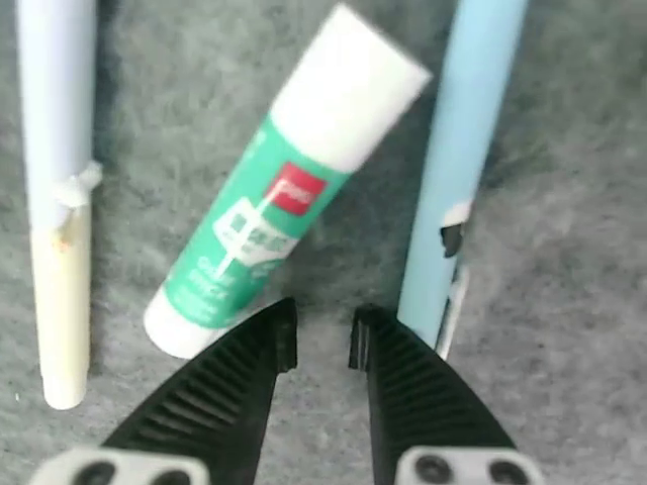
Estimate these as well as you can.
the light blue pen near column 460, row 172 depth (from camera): 8.9 centimeters
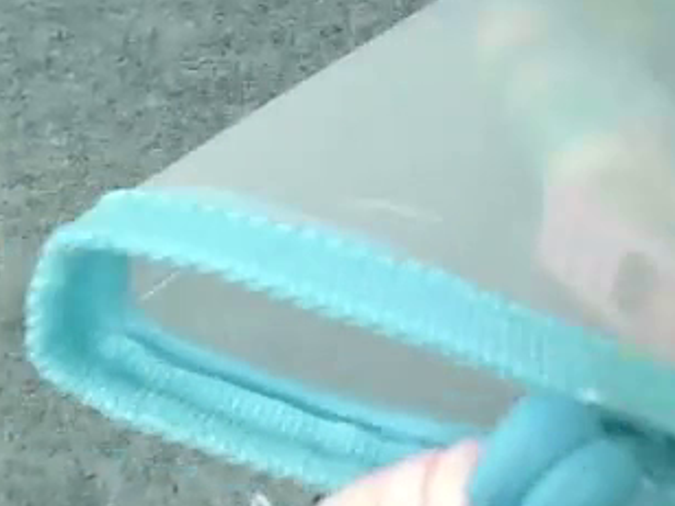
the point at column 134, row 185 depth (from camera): 26.4 centimeters
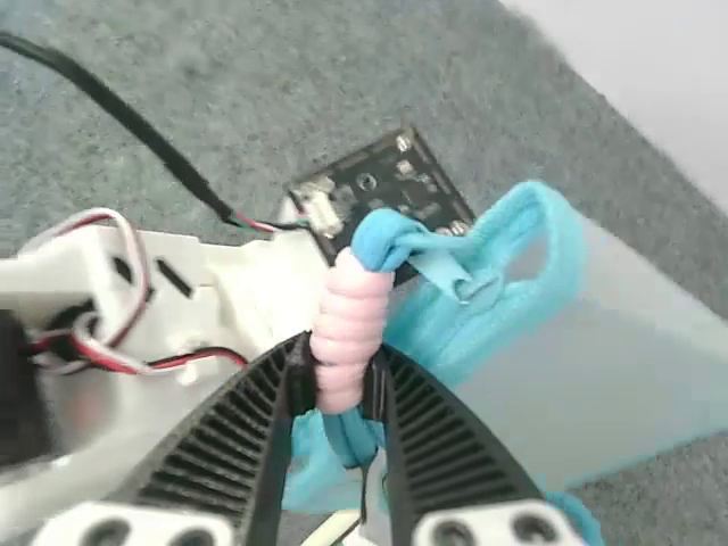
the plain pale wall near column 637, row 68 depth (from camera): 40.2 centimeters
